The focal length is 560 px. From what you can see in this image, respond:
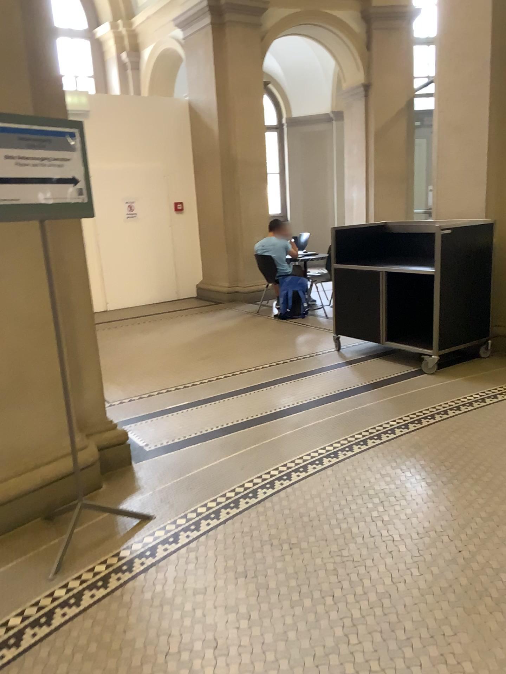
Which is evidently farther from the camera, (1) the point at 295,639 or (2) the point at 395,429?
(2) the point at 395,429

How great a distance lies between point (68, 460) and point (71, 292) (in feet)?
2.89

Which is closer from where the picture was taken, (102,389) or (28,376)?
(28,376)

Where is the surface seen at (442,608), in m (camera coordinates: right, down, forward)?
(0.66, 0.96, 1.98)

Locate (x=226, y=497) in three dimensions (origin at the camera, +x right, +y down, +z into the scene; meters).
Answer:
(-0.14, 0.81, 2.80)

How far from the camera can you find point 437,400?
3.99m

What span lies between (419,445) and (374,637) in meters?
1.58

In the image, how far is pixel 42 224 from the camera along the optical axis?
2703 mm

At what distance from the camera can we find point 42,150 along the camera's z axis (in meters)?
2.24

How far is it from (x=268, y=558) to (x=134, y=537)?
2.06ft

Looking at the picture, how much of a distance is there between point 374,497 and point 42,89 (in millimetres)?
2594

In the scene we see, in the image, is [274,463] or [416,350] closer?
[274,463]

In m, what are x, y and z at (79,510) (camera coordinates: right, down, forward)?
(-0.86, 0.86, 2.76)

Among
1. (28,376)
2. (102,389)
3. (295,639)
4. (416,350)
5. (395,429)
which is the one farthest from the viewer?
(416,350)

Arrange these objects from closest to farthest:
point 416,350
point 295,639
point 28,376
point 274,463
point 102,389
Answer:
point 295,639 < point 28,376 < point 274,463 < point 102,389 < point 416,350

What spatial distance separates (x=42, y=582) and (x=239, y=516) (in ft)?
2.89

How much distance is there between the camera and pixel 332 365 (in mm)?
4953

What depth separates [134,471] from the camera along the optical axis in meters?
3.16

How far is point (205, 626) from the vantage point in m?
1.95

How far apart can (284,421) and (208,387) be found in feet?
3.35

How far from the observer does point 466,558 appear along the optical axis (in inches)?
88.2

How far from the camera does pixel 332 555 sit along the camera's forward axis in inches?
90.7

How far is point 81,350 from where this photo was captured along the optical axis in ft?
10.2
